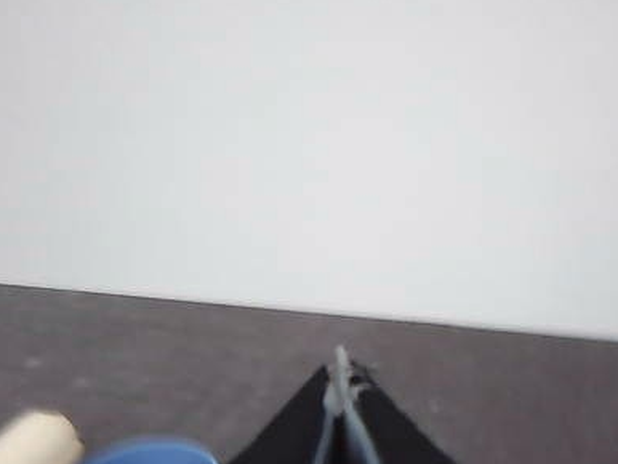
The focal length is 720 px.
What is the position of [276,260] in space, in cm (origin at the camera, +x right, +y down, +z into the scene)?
(-3.9, 3.3, 85.7)

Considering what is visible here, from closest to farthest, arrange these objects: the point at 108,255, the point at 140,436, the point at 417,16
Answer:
the point at 140,436 → the point at 417,16 → the point at 108,255

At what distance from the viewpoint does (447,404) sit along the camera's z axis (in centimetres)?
65.9

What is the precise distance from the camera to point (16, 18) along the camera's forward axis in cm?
85.0

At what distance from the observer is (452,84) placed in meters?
0.736

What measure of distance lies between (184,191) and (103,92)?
0.477 ft

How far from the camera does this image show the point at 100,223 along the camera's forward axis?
2.978ft

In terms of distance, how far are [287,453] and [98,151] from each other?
829mm

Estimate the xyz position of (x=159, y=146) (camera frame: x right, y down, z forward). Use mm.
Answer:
(-174, -100, 851)

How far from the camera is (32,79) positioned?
869 millimetres

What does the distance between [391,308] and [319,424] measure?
0.739 metres

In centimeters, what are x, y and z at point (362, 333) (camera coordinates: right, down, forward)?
(6.1, 11.5, 80.9)

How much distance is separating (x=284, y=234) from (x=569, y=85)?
349 millimetres

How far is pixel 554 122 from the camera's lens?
0.719m

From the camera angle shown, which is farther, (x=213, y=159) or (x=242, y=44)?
(x=213, y=159)

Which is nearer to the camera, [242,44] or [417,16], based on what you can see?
[417,16]

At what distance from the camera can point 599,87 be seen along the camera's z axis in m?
0.698

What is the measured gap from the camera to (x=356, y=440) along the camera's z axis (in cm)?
10.3

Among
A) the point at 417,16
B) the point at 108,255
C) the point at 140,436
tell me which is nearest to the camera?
the point at 140,436

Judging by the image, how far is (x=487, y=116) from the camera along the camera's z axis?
0.735 metres

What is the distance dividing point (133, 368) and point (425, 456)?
2.266 ft

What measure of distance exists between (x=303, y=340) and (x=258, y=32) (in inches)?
13.27

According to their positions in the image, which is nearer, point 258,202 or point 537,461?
point 537,461
